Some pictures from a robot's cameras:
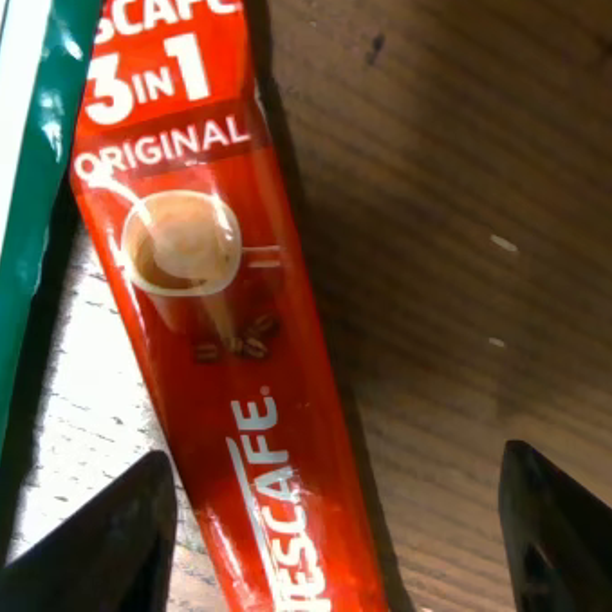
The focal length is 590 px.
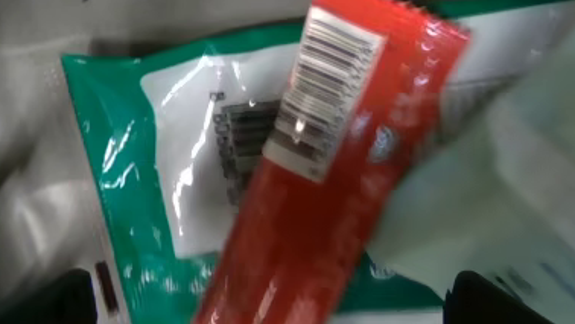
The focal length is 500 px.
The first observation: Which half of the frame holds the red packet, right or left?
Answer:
left
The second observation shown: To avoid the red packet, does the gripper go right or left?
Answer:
left
